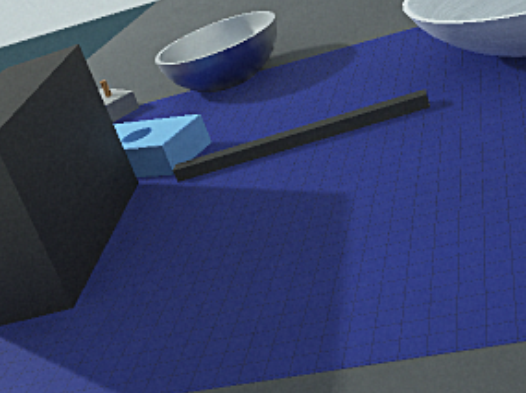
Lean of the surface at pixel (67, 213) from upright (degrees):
0
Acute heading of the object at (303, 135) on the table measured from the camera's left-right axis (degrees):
4
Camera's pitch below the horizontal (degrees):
23
